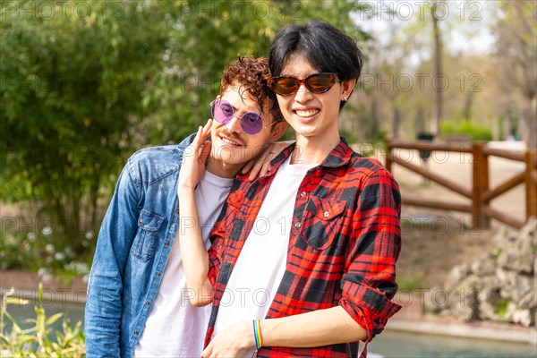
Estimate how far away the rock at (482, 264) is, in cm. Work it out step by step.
Edge pixels: (470, 264), (496, 264)
True span ≈ 21.5 cm
Apparent span = 496 - 470 = 26 px
Focal length ≈ 660 px
Depth = focal length · true span / apparent span = 660 · 21.5 / 26 = 545.8 cm
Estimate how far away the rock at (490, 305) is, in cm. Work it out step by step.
Edge pixels: (489, 287), (489, 319)
True span ≈ 25.2 cm
Apparent span = 319 - 287 = 32 px
Depth = focal length · true span / apparent span = 660 · 25.2 / 32 = 519.8 cm
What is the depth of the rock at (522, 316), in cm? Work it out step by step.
Edge pixels: (511, 317), (534, 317)
True span ≈ 17.3 cm
Apparent span = 534 - 511 = 23 px
Depth = focal length · true span / apparent span = 660 · 17.3 / 23 = 496.4 cm
